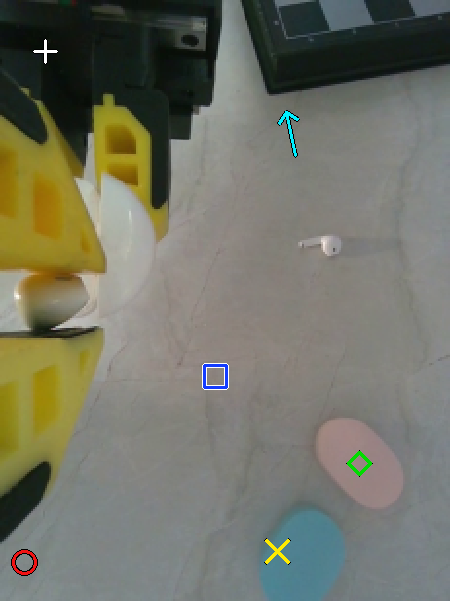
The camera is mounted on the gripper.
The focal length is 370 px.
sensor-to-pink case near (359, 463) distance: 236 millimeters
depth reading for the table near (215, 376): 278 millimeters
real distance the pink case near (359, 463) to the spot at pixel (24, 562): 232 millimeters
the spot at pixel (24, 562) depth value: 245 millimeters
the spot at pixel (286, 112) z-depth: 351 millimeters
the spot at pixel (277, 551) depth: 223 millimeters
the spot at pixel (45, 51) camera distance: 127 millimeters
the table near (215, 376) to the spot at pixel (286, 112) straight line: 256 millimeters
